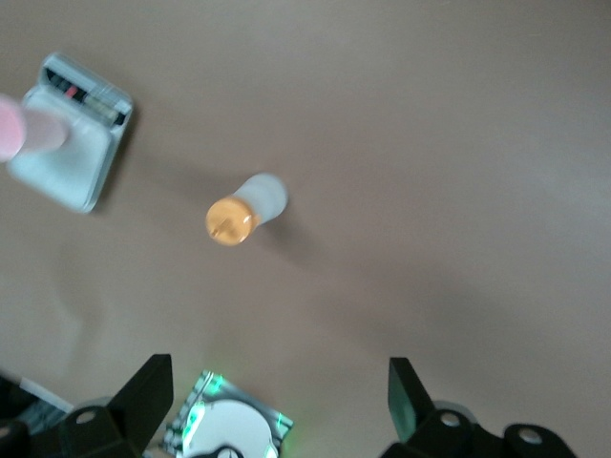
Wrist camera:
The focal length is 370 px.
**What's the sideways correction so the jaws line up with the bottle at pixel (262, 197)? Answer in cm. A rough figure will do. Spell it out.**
Left by five centimetres.

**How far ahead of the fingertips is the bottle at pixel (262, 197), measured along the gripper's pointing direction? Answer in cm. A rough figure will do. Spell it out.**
Thirty-two centimetres.

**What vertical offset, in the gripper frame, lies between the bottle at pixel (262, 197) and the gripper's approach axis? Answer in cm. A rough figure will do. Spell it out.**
Up by seven centimetres.

